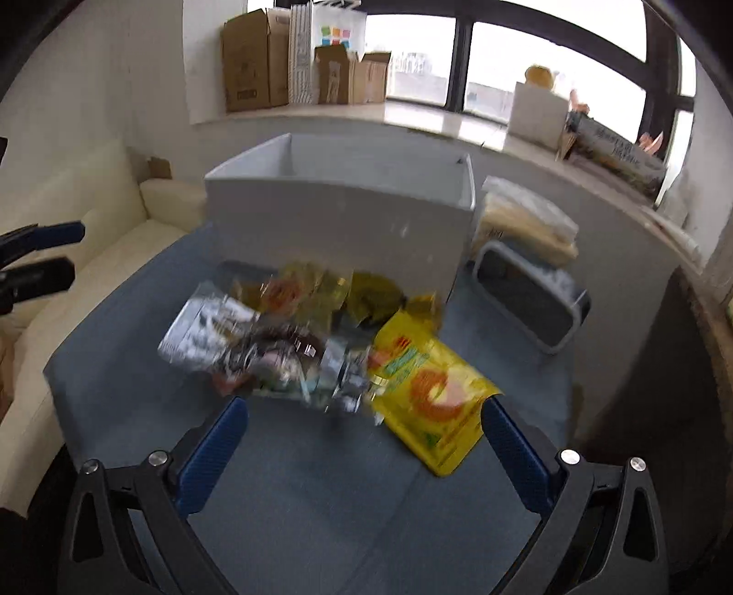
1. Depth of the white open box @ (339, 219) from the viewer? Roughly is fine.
25 cm
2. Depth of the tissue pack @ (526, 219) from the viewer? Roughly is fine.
28 cm
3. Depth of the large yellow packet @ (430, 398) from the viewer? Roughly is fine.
21 cm
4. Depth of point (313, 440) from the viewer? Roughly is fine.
20 cm
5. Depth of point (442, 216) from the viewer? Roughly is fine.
22 cm
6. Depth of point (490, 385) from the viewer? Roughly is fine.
22 cm
